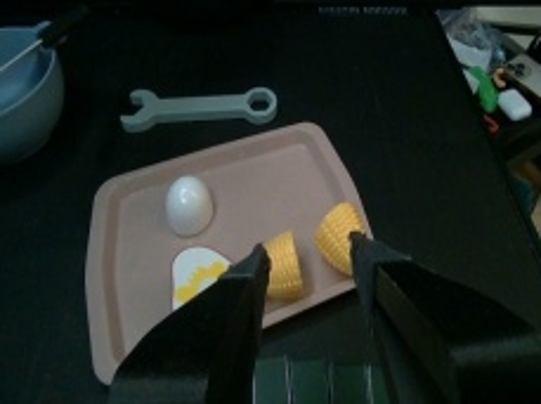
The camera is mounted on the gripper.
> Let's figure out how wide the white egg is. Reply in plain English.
It's about 3.8 centimeters across.
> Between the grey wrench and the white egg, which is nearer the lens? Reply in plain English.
Closer: the white egg
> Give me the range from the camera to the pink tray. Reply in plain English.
30.4 centimeters, roughly.
